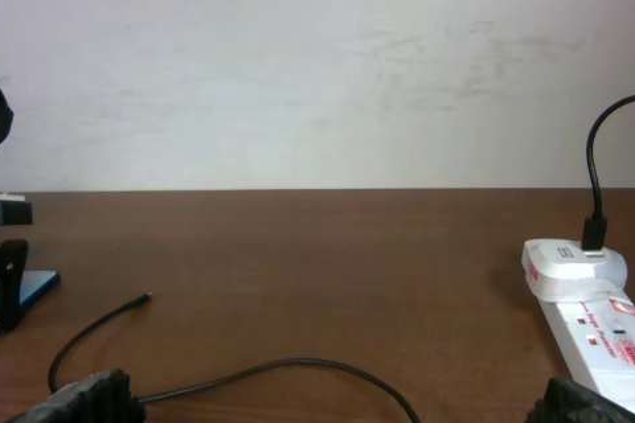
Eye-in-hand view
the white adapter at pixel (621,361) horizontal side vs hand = Right
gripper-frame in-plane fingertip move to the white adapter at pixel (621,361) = Right: 18.9 cm, down: 12.5 cm
